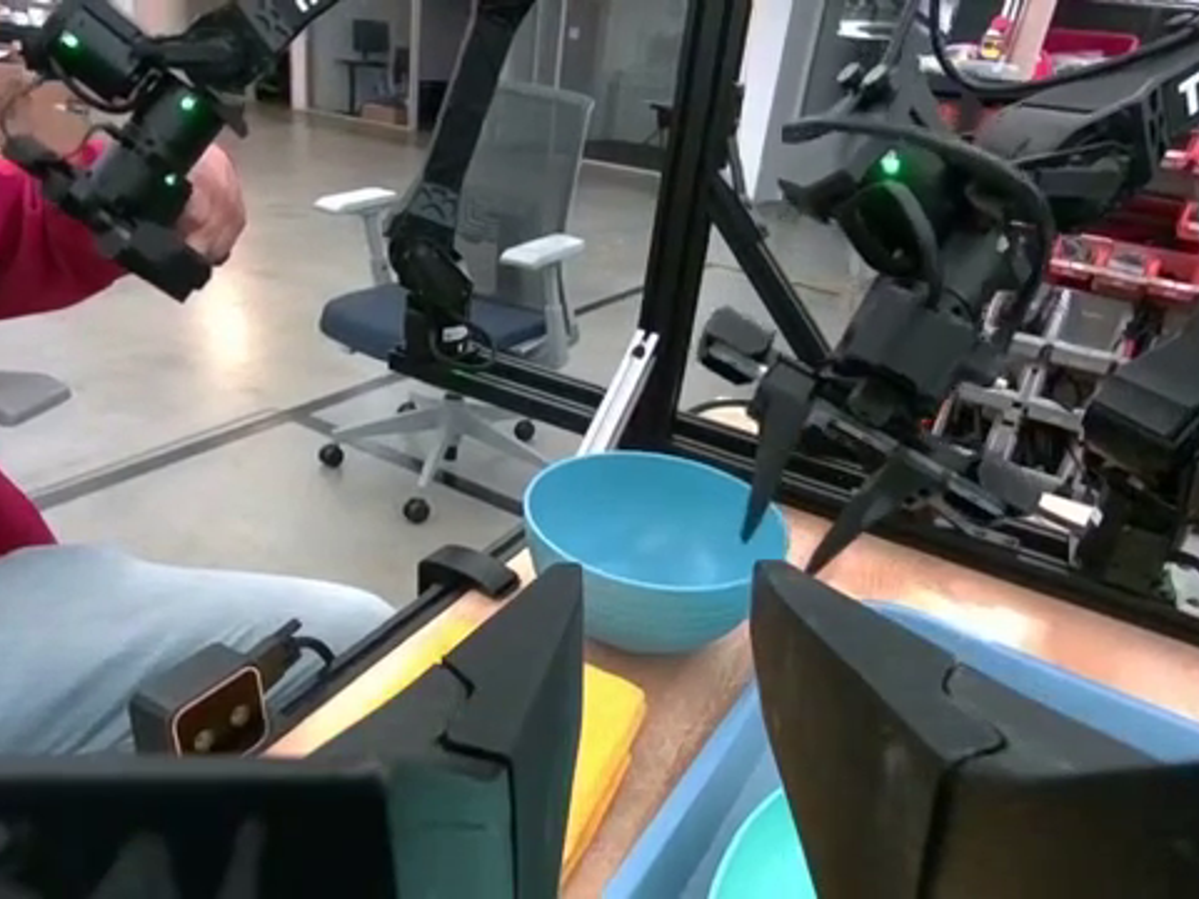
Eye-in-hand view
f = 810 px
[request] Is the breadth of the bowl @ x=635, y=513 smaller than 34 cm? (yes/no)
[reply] yes
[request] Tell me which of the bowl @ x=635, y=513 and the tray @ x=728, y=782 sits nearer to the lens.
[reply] The tray, it seems.
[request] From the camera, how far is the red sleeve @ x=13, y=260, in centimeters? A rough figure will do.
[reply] Close to 69 cm.
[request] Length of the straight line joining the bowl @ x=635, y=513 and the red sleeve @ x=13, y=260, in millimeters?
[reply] Around 589 mm, point to point.
